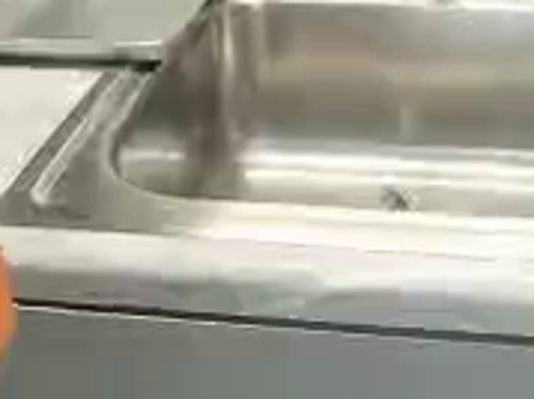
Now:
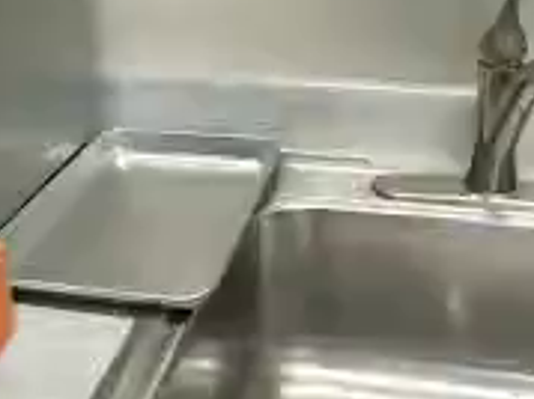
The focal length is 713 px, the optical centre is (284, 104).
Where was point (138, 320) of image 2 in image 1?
[106, 71]
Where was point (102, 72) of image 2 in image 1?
out of view
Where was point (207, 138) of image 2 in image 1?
out of view
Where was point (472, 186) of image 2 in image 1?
out of view
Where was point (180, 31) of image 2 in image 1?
out of view
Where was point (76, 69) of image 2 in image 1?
out of view
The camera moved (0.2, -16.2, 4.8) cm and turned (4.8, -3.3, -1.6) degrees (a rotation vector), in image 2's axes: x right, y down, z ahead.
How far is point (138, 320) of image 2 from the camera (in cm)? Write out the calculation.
Match in image 1: (106, 71)
Lens distortion: small
Corrected for the turn = (106, 71) rotated by (-4.8, 3.3, 1.6) degrees = (149, 126)
Shift in y = 126 − 320 = -194 px
Pixels from centre = 126 − 104 = 22 px
Depth = (focal length × move down − pixels from centre × move ahead) / shift = (713 × (-16.2) − 22 × 4.8) / (-194) = (-11550.6 − 105.6) / (-194) = -11656.2 / (-194) = 60.1 cm
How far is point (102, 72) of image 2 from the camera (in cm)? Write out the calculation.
Match in image 1: out of view, so can't triangulate
Depth ≈ 89.8 cm
